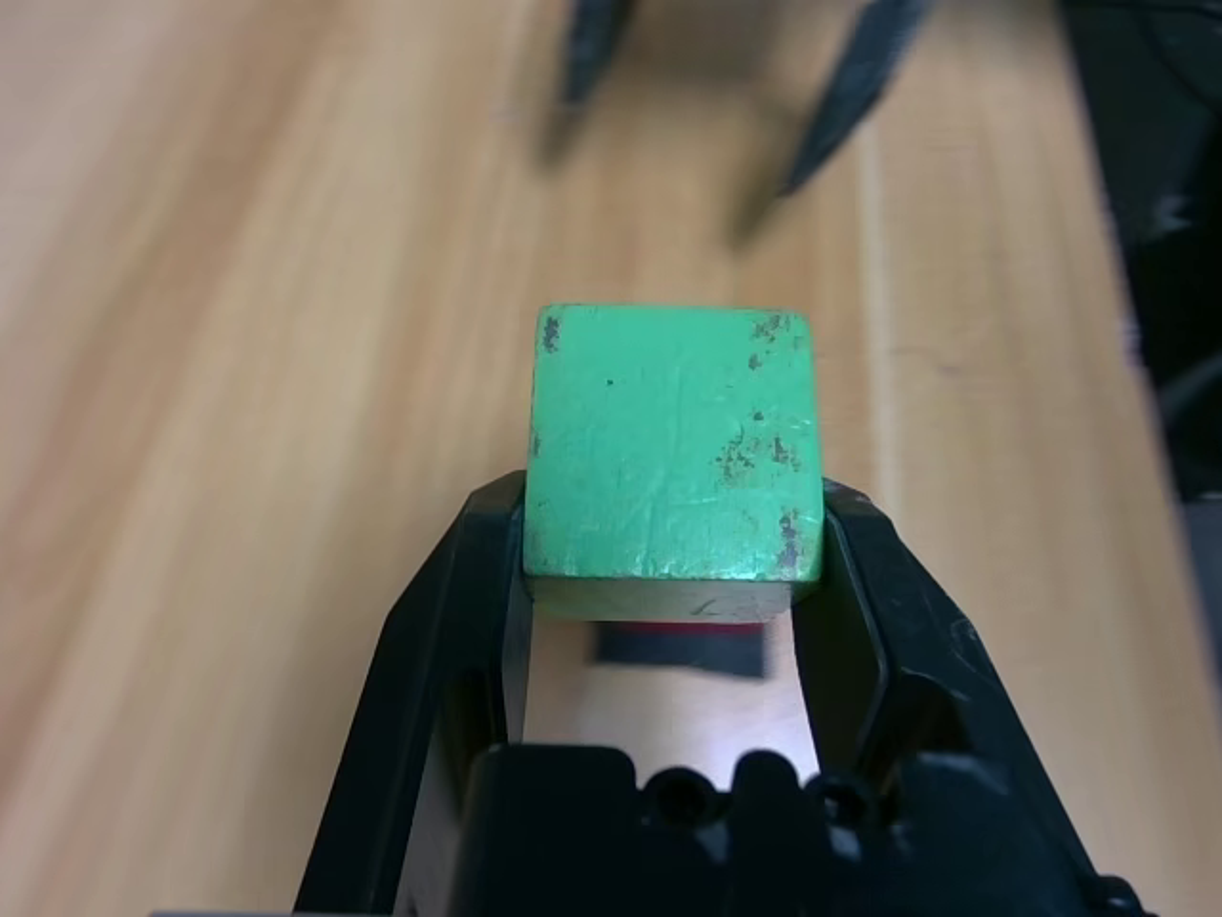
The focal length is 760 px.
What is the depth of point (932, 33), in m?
0.320
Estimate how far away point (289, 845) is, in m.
0.178
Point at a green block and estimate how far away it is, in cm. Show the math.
Position in the image: (676, 478)
Edge pixels: (529, 463), (820, 463)
Size in pixels = 820 - 529 = 291 px
Real size ≈ 3.9 cm
Distance from the camera = focal length × real size / size in pixels = 760 × 3.9 / 291 = 10.2 cm
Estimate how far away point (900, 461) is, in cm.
23.0
